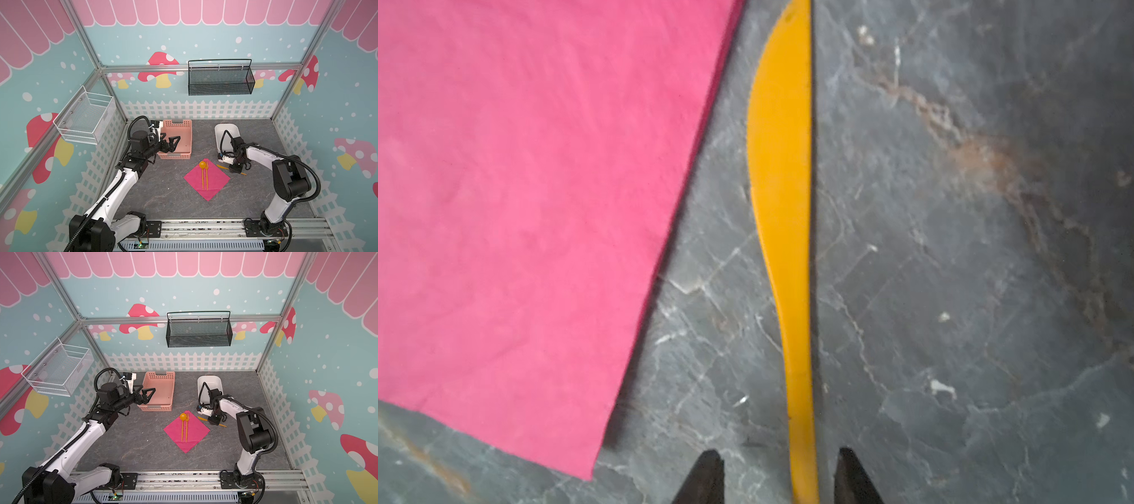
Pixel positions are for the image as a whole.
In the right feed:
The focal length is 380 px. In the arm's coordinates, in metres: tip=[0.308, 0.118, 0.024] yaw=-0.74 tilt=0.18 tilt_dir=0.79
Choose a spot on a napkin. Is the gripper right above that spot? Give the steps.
Napkin: at (450, 171)
Where the gripper would land: (773, 436)
Gap right in the picture ≈ -0.072 m
Gap up in the picture ≈ 0.068 m
Picture right, in the arm's axes = (cos(yaw), sin(yaw)) = (cos(-0.74), sin(-0.74)) = (0.738, -0.674)
Picture up, in the arm's axes = (-sin(yaw), cos(yaw)) = (0.674, 0.738)
Move = gap right × picture right + gap up × picture up = -0.072 × (0.738, -0.674) + 0.068 × (0.674, 0.738) = (-0.007, 0.099) m
New position = tip + move = (0.308, 0.118) + (-0.007, 0.099) = (0.301, 0.217) m
Length of the move = √((-0.007)² + 0.099²) = 0.099 m
Lined up (within 0.02 m)? 0.099 ≥ 0.02, so no
